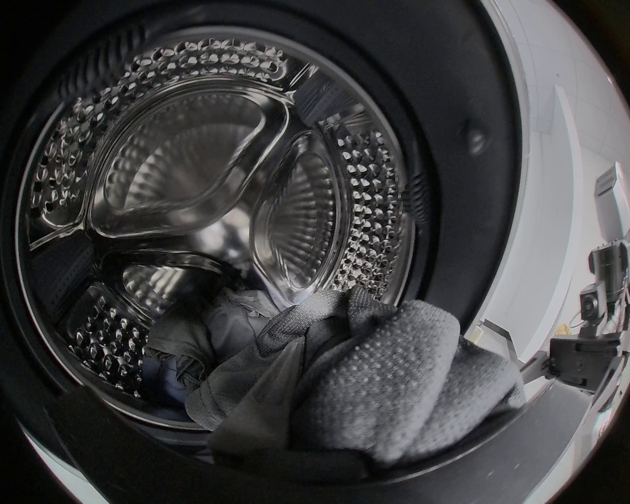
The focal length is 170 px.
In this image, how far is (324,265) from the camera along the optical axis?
0.431m

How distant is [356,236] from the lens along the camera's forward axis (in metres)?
0.369

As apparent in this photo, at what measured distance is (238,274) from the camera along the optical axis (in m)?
0.298

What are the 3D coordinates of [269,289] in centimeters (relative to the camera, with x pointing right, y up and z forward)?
(-9.1, -7.8, 34.1)

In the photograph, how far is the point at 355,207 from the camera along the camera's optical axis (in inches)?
13.85

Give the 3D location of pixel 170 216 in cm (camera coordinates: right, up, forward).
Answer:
(-21.6, 5.2, 20.6)

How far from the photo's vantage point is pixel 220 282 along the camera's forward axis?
29.0 centimetres

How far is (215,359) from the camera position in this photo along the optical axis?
0.527 feet

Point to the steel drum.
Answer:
(197,163)

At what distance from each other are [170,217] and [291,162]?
0.221 m

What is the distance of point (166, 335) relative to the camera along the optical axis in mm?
148

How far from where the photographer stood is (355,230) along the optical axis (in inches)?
14.57
